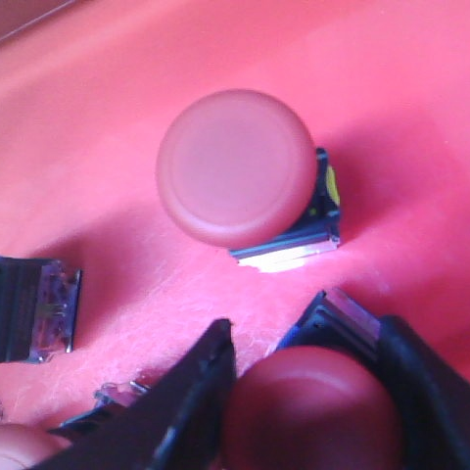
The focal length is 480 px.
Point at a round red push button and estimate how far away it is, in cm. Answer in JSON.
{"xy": [313, 412], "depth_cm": 8.9}
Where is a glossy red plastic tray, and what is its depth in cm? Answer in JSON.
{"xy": [465, 128], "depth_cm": 18.7}
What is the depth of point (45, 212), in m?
0.200
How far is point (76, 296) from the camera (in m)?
0.189
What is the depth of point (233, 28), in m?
0.207
